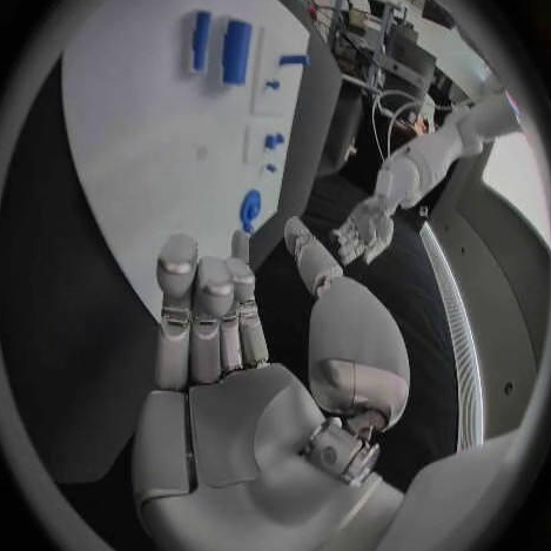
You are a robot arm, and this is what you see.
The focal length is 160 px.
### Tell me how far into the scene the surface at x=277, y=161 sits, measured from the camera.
33.6 centimeters.

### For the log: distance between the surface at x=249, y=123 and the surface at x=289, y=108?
13.5 centimeters.

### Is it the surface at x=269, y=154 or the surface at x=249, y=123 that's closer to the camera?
The surface at x=249, y=123.

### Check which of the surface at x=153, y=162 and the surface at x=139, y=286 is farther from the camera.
The surface at x=139, y=286.

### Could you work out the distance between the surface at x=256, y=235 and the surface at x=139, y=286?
31.3 centimeters.

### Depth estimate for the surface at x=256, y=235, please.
42.2 centimeters.

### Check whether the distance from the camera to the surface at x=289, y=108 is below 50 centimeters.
Yep.

